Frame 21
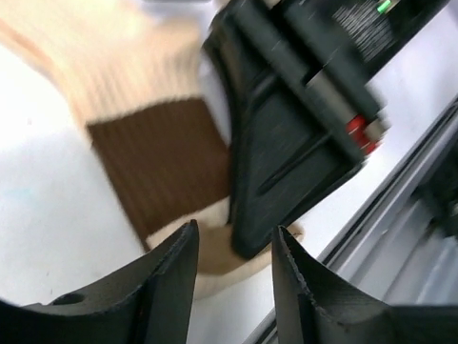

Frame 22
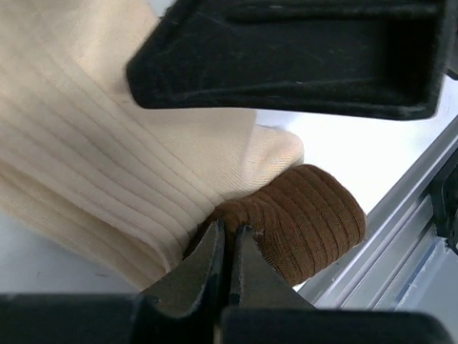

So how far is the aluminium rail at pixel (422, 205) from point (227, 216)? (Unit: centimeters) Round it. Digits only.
22
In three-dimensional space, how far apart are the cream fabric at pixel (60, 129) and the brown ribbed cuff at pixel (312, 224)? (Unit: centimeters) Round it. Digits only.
10
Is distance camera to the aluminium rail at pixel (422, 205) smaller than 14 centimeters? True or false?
False.
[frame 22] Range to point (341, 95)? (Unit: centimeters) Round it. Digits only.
9
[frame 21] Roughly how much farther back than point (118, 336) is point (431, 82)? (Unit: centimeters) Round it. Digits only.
36
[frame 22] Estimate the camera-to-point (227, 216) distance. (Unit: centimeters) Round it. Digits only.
15
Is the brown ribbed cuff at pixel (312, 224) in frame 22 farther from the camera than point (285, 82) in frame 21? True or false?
False.
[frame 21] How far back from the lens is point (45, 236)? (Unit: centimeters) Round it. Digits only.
17
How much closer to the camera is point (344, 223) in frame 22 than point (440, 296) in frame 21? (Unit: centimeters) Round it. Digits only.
13
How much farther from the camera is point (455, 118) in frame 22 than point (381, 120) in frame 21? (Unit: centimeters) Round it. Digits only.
17
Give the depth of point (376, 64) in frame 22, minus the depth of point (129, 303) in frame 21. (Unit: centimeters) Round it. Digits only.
2
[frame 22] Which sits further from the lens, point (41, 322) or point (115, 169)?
point (115, 169)
